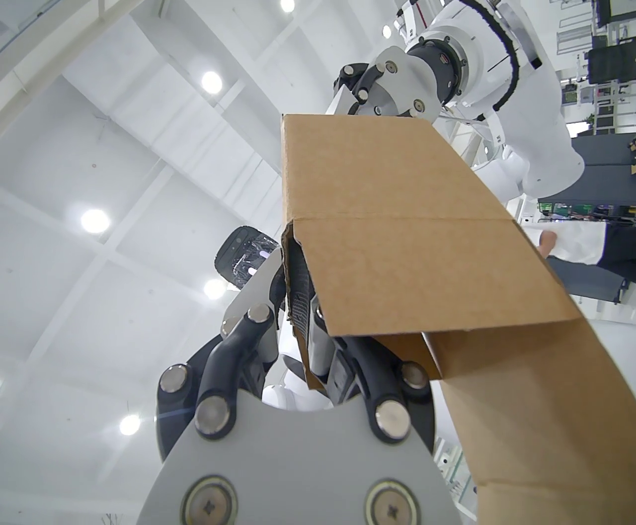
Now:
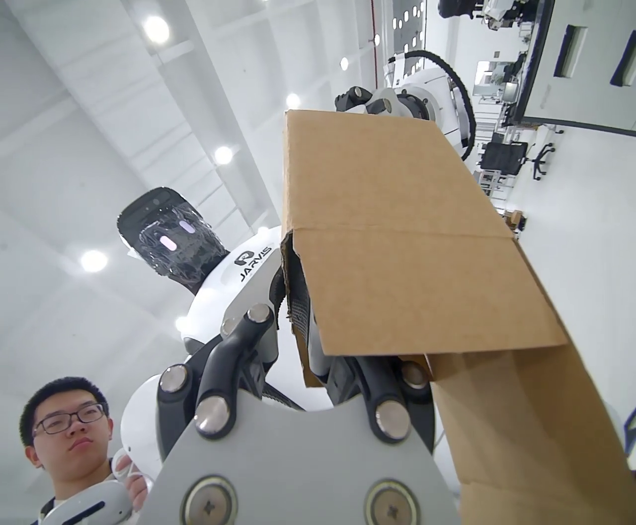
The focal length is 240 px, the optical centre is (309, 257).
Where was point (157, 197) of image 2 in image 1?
[239, 235]
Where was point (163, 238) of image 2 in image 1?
[250, 270]
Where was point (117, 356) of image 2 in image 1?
hidden
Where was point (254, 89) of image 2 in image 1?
[304, 99]
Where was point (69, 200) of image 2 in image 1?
[188, 244]
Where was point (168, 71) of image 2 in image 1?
[230, 115]
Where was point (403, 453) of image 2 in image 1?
on the gripper
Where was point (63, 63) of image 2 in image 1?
[154, 139]
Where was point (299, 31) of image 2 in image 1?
[330, 23]
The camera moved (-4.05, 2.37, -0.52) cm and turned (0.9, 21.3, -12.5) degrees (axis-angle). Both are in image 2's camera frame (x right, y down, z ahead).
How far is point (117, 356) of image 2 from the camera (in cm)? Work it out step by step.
Match in image 1: hidden, so can't triangulate
Depth ≈ 307.5 cm
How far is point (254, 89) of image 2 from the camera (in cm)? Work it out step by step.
Match in image 1: (304, 99)
Lens distortion: too large to triangulate
Depth ≈ 381.8 cm
